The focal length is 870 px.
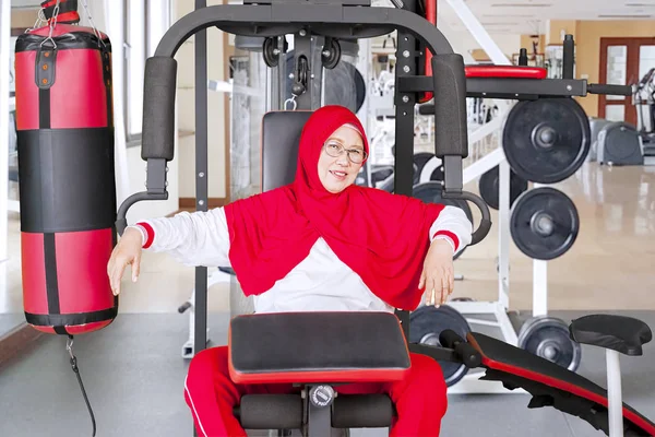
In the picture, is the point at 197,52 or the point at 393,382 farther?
the point at 197,52

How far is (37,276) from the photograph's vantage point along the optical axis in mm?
2180

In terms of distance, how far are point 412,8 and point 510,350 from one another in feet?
3.17

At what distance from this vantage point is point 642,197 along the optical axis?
28.2 feet

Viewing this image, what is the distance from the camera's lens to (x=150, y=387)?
321 cm

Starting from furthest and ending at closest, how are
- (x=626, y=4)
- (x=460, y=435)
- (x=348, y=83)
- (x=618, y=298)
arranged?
(x=626, y=4) > (x=618, y=298) > (x=348, y=83) > (x=460, y=435)

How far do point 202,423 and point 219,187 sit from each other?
19.7ft

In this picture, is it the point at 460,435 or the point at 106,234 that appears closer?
the point at 106,234

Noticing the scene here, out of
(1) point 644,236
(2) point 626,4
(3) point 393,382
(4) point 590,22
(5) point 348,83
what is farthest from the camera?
(4) point 590,22

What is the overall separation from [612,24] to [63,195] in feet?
58.1

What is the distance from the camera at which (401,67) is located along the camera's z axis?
2.39m

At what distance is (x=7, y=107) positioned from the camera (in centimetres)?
331

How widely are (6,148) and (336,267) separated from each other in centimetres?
193

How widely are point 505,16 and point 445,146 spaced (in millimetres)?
16013

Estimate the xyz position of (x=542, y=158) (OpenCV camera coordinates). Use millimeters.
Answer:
(829, -230, 3354)

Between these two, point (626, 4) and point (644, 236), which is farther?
point (626, 4)

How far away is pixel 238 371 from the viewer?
139 cm

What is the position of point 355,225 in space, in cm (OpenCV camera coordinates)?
(6, 2, 197)

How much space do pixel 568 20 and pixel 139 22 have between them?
13.7 meters

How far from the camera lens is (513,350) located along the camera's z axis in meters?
2.42

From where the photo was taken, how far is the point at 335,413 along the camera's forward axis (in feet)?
5.06

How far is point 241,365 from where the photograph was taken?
140 cm

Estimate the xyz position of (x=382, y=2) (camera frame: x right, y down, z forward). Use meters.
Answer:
(0.30, -1.18, 4.75)
